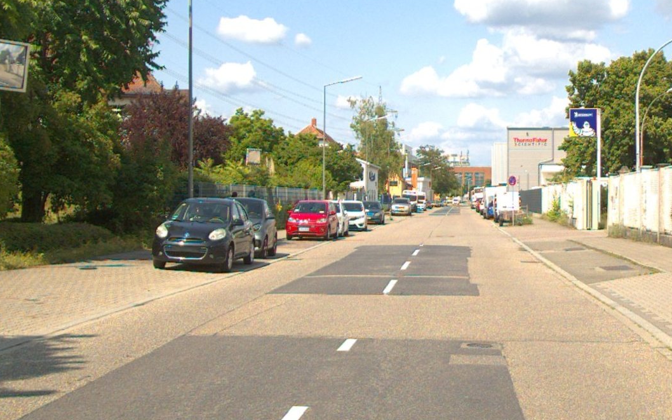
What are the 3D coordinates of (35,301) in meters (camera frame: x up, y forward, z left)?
(-1.27, 15.68, 4.37)

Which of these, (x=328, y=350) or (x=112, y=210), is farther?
(x=112, y=210)

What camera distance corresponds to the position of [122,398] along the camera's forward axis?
8.16 metres

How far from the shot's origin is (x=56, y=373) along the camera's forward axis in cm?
939

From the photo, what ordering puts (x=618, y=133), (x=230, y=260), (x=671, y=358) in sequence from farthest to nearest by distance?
(x=618, y=133), (x=230, y=260), (x=671, y=358)

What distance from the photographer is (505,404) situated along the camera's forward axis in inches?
297

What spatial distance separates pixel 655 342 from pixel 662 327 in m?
1.08

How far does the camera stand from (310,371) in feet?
30.2

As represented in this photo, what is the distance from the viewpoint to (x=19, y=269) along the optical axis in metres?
21.0

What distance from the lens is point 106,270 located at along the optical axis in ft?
70.5

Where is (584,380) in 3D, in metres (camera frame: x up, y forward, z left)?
(-1.40, 8.70, -2.14)

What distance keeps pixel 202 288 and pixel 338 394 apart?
10072 mm

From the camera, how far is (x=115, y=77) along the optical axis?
1200 inches

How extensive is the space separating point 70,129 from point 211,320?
646 inches

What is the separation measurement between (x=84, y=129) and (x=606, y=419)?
23.0m

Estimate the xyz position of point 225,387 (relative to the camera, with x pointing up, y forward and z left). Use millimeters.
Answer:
(-1370, 8505, 885)

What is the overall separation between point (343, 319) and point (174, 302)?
138 inches

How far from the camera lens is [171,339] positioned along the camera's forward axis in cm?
1151

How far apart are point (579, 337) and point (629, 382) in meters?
2.87

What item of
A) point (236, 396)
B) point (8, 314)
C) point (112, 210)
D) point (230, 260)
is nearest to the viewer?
point (236, 396)

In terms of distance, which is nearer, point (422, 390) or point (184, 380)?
point (422, 390)

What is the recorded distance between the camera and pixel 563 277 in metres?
20.5
